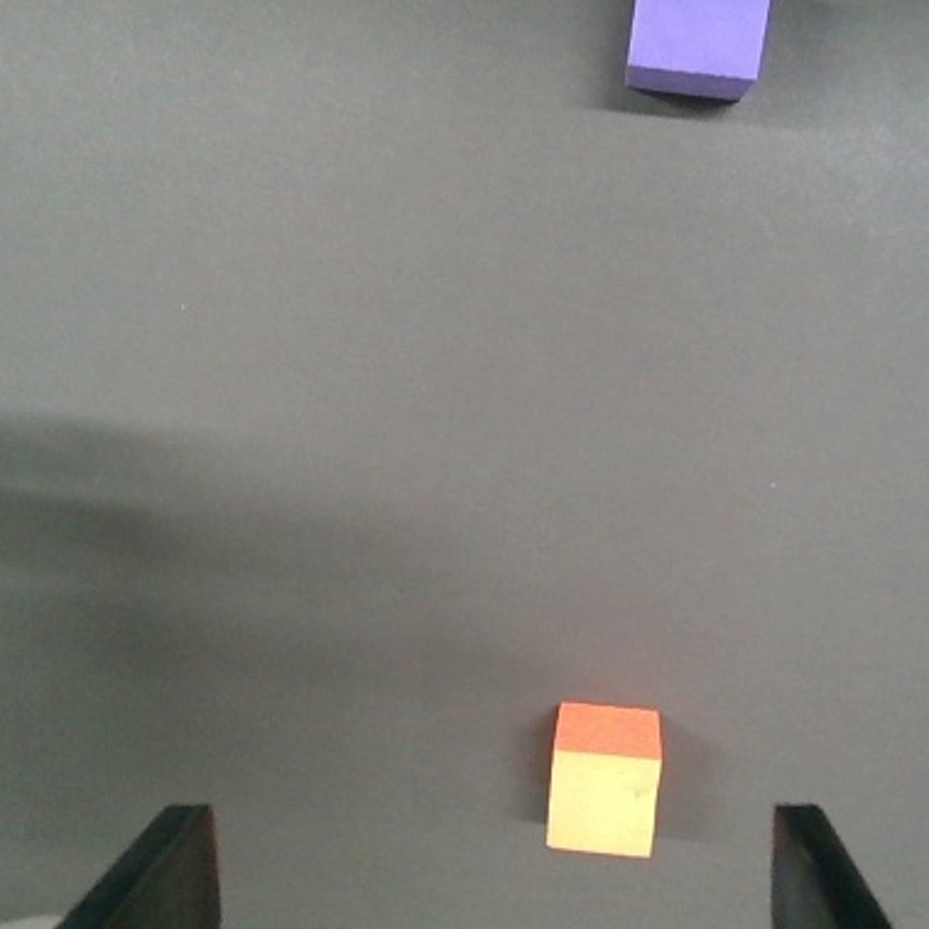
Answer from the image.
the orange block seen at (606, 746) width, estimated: 6.0 cm
